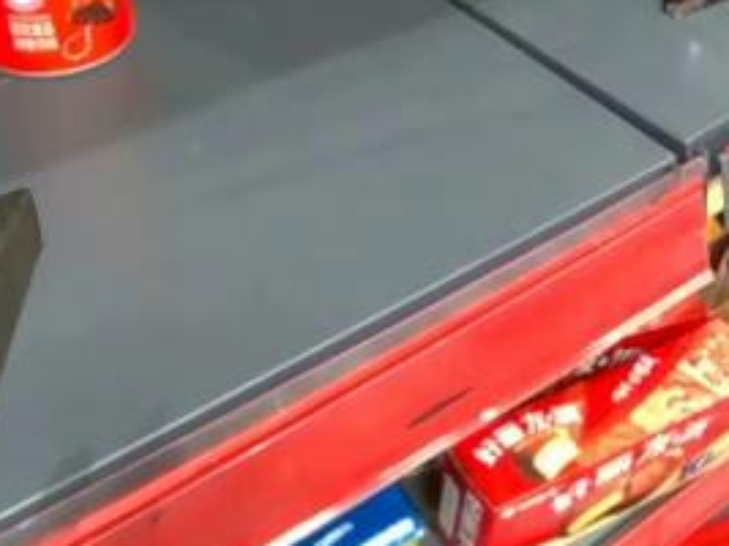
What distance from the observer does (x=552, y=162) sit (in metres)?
0.316

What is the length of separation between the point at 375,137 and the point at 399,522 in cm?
28.5

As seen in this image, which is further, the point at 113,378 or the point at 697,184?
the point at 697,184

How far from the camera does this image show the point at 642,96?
0.346 meters

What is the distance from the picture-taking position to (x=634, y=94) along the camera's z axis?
0.347 m

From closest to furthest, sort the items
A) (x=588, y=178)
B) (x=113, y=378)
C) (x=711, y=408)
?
1. (x=113, y=378)
2. (x=588, y=178)
3. (x=711, y=408)

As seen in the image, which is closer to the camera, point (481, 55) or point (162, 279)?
point (162, 279)

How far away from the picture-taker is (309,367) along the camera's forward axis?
0.247m

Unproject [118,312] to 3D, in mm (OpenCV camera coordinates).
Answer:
(-72, 11, 258)

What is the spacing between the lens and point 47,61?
330mm

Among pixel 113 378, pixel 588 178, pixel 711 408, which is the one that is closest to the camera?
pixel 113 378

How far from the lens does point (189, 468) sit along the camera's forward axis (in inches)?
9.03

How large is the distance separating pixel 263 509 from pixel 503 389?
8.8 cm

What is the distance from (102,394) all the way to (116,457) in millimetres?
21

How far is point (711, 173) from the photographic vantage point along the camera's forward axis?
1.071 feet

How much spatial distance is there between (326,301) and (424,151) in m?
0.081

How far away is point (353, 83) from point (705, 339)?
43.2 cm

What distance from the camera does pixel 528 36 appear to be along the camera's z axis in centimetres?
37.2

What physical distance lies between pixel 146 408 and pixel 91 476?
0.023 meters

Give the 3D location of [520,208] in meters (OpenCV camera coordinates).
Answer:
(0.050, -0.021, 0.299)

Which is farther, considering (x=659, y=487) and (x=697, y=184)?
(x=659, y=487)

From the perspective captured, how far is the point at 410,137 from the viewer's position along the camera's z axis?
322 millimetres

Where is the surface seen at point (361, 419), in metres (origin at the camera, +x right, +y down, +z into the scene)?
(-0.002, 0.042, 0.257)
